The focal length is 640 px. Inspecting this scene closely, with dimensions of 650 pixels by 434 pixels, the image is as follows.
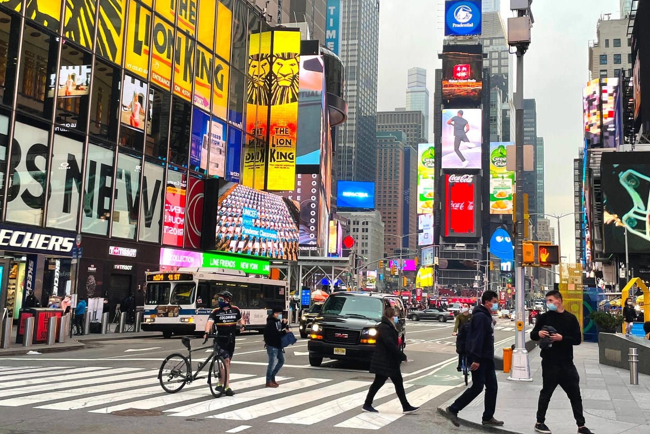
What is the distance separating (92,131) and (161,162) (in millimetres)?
6977

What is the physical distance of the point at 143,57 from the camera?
41.6 metres

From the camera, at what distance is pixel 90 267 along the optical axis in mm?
36867

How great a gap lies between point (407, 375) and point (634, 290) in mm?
52355

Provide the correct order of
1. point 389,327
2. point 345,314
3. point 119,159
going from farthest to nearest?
point 119,159 > point 345,314 > point 389,327

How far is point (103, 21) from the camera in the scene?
125ft

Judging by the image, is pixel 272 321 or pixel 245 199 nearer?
pixel 272 321

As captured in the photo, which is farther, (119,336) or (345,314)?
(119,336)

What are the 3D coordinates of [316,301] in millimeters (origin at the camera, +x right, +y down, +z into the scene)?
(-700, 6726, 51220)

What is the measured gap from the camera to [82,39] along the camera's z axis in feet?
119

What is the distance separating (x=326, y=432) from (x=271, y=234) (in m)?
47.3

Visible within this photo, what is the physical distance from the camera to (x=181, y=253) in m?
45.9

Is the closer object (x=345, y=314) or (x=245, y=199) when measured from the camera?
(x=345, y=314)

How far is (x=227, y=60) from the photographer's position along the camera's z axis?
5249cm

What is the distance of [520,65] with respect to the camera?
16.1 metres

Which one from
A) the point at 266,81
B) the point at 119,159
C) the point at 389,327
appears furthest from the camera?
the point at 266,81

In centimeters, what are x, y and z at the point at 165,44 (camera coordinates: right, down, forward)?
(-1091, -1182, 4408)

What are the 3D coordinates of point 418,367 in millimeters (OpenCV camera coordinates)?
(2812, 4504, 19174)

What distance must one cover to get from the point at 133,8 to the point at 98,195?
41.0ft

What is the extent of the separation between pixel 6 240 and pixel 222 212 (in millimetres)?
19876

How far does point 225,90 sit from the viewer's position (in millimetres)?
52334

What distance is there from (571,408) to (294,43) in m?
59.2

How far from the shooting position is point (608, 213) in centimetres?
7110
